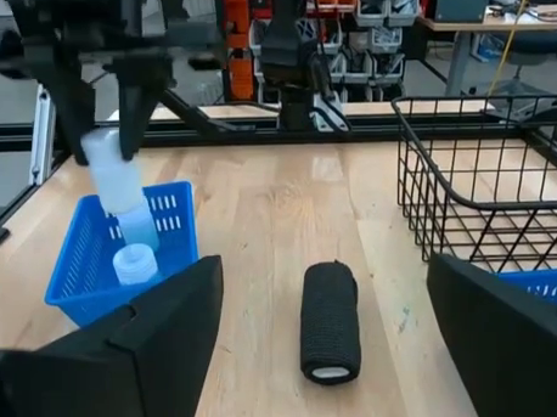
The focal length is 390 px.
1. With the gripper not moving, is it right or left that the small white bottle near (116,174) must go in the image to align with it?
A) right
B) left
A)
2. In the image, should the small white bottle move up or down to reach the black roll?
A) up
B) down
B)
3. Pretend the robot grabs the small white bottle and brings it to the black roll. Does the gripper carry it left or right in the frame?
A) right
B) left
A)
